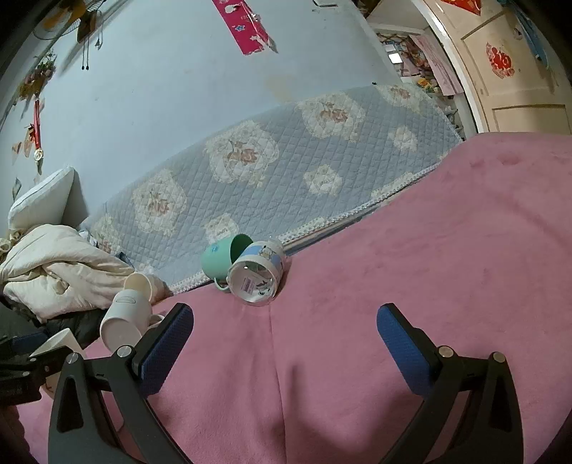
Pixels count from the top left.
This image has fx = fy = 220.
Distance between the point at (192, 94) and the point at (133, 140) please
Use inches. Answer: Straight line: 10.8 inches.
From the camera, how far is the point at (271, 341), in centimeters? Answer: That's 24.6 centimeters.
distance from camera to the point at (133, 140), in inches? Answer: Depth: 23.6 inches.
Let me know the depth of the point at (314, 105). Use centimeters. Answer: The depth is 56.0 centimeters.
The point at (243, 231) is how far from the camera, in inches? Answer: Roughly 21.7 inches.
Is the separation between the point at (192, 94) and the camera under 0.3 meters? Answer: no
